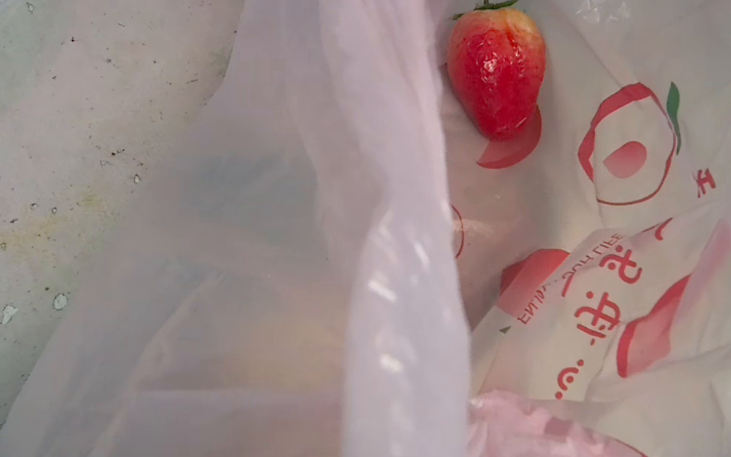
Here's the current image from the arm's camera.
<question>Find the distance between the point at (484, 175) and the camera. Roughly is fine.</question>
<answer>287 mm.</answer>
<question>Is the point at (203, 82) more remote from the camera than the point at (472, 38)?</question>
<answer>Yes.</answer>
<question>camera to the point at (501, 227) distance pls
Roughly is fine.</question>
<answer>279 mm.</answer>
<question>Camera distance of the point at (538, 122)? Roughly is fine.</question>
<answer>289 mm.</answer>
